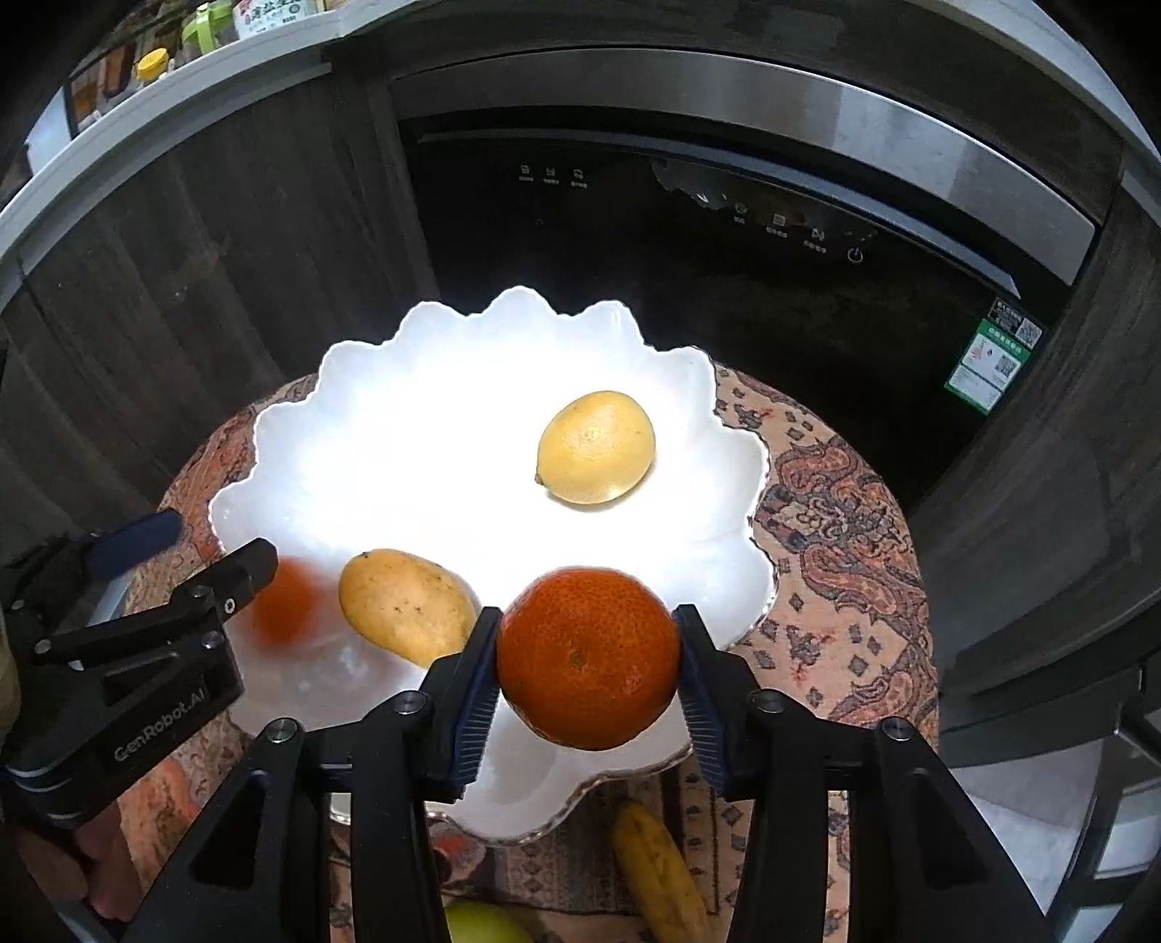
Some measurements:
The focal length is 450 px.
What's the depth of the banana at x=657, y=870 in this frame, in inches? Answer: ~5.2in.
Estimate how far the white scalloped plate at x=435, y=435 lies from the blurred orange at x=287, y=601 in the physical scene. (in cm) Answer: ~13.5cm.
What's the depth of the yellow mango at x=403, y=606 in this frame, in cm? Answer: ~18.4cm.
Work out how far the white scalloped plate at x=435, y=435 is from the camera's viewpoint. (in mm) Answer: ~267mm.
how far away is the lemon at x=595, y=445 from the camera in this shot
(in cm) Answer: ~20.9cm.
